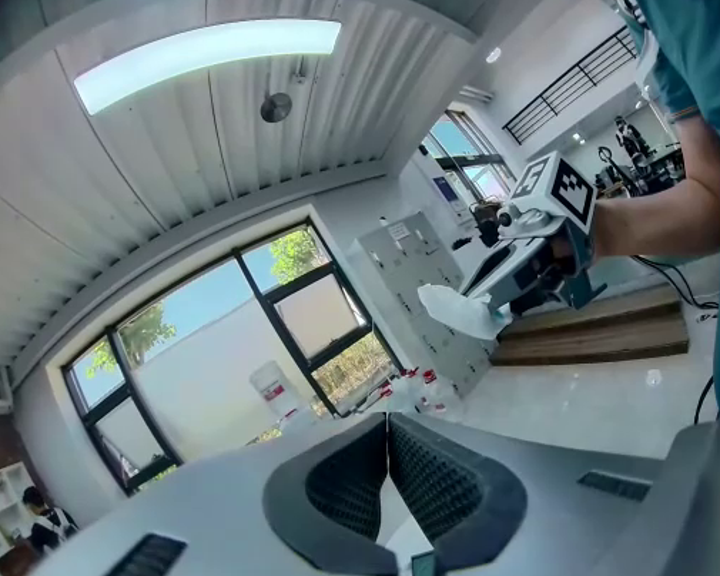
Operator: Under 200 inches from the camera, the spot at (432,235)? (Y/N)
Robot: Y.
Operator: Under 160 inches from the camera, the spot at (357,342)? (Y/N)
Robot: Y.
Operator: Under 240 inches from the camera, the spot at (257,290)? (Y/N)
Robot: Y.
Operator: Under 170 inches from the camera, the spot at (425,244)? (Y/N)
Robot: Y.
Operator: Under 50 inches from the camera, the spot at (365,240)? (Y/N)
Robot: N.
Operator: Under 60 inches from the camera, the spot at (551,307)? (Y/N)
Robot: N.
